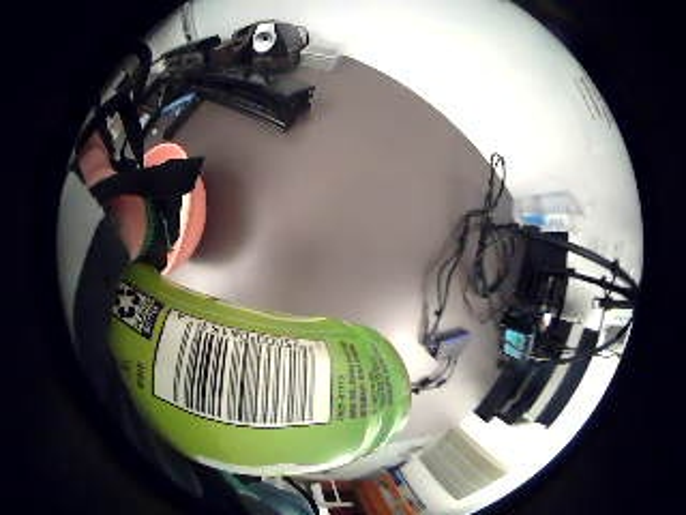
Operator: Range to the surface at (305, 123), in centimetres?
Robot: Its depth is about 18.8 cm.
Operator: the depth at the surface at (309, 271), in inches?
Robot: It's about 8.2 in away.
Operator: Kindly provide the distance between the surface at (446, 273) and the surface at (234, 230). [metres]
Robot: Roughly 0.327 m in a straight line.
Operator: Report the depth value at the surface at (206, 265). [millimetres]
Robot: Looks like 181 mm.
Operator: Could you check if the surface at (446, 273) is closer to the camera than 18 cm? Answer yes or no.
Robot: No
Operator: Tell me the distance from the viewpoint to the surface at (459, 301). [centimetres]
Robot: I'd say 25.9 cm.
